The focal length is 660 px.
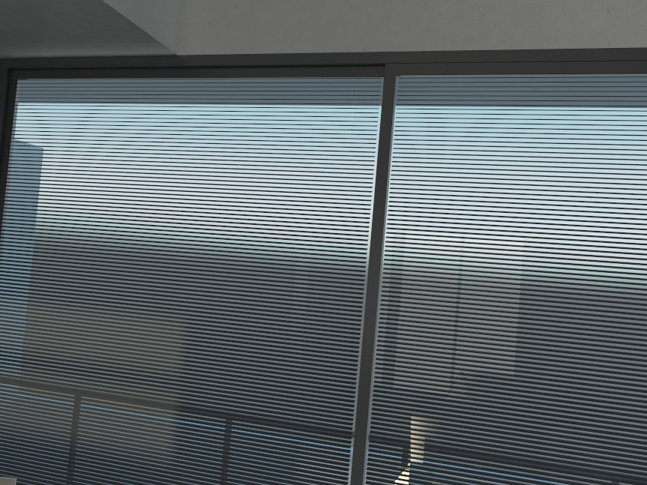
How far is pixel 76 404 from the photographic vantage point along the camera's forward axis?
309 cm

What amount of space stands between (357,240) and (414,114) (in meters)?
0.57

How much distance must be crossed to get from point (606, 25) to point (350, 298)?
1.46 m

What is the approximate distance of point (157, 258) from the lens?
3006 millimetres

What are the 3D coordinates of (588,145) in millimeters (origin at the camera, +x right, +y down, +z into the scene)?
(1007, -371, 2570)

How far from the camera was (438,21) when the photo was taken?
9.03 ft

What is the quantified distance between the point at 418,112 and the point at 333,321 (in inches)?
36.7

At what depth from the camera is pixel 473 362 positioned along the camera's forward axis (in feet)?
8.59

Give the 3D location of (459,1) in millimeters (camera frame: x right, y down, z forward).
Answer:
(555, -980, 2736)

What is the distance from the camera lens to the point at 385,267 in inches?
108

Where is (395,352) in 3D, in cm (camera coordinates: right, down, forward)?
(29, 44, 269)

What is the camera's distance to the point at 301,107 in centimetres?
288

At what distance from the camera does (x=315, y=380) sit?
2803 millimetres

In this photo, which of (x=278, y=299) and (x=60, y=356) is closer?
(x=278, y=299)

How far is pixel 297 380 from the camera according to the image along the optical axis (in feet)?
9.16

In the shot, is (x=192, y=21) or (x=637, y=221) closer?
(x=637, y=221)

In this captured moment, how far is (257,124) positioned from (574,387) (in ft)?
5.50

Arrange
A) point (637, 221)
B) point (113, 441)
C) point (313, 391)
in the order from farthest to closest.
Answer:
point (113, 441)
point (313, 391)
point (637, 221)

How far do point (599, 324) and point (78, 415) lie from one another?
7.50 feet

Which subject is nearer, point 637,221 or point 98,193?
point 637,221

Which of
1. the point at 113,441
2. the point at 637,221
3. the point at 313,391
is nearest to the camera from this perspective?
the point at 637,221

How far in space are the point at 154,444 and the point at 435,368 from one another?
130 centimetres

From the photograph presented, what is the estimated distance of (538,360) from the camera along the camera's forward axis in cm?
255
